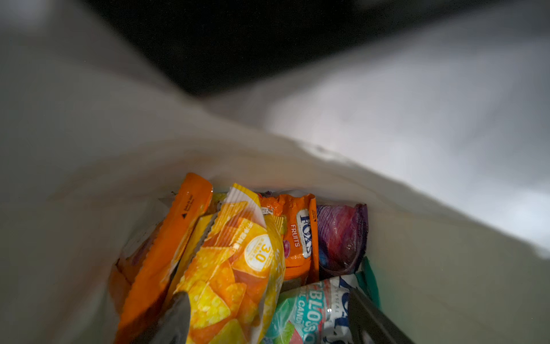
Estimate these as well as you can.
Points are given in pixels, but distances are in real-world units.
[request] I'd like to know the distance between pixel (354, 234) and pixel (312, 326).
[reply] About 8.1 centimetres
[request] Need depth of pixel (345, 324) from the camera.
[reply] About 15.4 centimetres
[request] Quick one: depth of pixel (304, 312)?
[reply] About 15.6 centimetres
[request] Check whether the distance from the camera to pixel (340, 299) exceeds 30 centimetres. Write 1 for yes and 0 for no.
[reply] 0
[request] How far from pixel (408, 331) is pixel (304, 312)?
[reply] About 7.2 centimetres
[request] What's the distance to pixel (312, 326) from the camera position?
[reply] About 15.4 centimetres
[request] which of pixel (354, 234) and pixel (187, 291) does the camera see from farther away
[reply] Pixel (354, 234)
